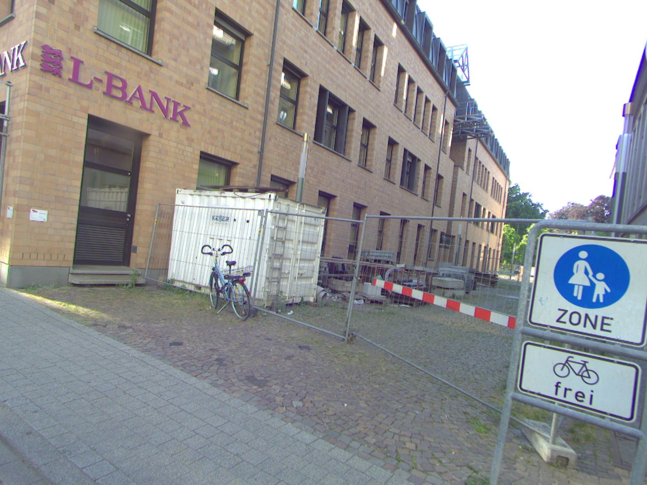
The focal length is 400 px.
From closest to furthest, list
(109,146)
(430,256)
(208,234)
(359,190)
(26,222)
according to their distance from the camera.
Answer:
(26,222), (208,234), (359,190), (109,146), (430,256)

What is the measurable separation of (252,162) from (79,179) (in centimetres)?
526

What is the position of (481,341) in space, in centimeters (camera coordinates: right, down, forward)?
(306, 187, 792)

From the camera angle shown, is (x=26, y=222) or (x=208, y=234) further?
(x=208, y=234)

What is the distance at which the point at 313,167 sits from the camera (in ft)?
50.1

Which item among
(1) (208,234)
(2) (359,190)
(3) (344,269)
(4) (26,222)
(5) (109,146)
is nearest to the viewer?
(4) (26,222)

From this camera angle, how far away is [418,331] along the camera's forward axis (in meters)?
8.08

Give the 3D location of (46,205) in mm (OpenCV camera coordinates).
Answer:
(-5504, -708, 7647)

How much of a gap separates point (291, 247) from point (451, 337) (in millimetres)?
3784

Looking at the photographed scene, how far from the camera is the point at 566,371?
656cm

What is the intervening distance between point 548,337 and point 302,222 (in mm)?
6320

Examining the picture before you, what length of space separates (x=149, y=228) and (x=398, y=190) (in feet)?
51.9

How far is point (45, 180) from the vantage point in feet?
25.0

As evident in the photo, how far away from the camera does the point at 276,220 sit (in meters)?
8.35

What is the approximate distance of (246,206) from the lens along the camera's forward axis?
8521mm

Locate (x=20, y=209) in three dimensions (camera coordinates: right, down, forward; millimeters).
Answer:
(-5760, -612, 7292)

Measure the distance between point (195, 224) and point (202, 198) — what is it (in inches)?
24.8

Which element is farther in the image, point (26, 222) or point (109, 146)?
point (109, 146)

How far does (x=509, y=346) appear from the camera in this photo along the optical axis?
7.86 metres

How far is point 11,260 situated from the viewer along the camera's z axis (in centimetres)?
723

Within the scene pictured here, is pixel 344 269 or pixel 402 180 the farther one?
pixel 402 180

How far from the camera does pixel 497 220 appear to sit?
51.5 meters

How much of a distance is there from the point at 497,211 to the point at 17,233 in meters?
50.4
